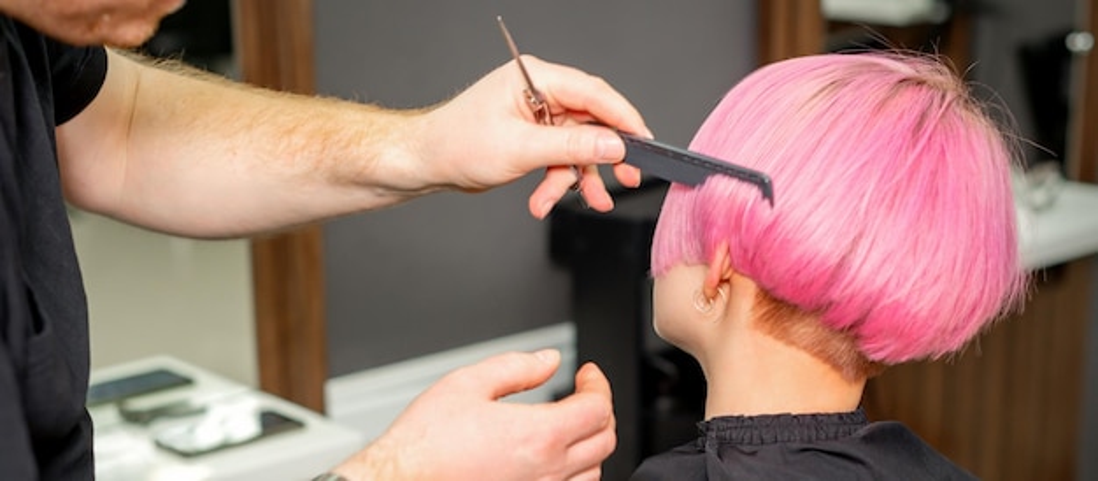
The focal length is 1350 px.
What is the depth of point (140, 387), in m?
2.201
